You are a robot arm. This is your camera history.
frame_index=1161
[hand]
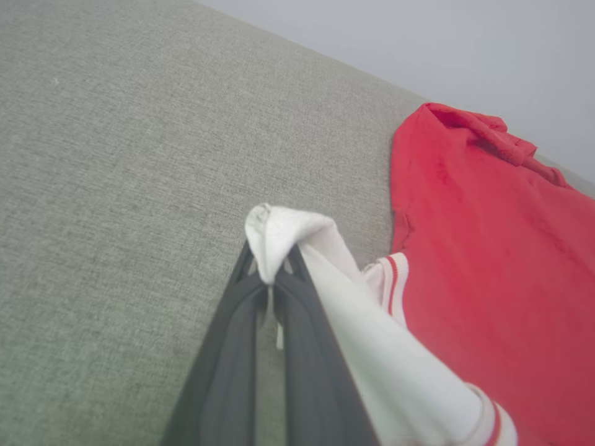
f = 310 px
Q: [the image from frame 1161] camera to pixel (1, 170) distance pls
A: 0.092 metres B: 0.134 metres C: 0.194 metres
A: B
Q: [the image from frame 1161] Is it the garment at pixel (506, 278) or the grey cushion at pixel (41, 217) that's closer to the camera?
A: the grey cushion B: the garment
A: A
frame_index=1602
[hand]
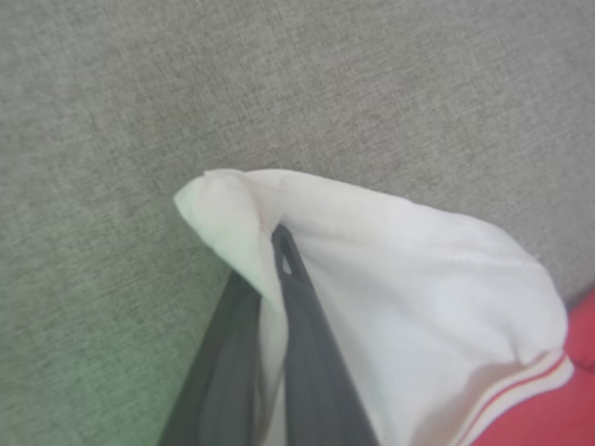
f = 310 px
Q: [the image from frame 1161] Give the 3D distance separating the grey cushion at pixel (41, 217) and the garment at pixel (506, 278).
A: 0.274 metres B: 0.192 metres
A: A
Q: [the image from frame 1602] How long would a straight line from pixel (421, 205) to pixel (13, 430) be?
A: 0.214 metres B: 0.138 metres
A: B
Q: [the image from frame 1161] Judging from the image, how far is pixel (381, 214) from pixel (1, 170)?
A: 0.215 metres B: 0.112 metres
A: A
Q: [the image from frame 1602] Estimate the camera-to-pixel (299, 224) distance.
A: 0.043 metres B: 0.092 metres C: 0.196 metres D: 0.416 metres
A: B
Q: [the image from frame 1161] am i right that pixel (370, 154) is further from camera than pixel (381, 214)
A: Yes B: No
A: A
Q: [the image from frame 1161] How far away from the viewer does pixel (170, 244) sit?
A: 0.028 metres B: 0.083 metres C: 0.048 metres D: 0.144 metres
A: D
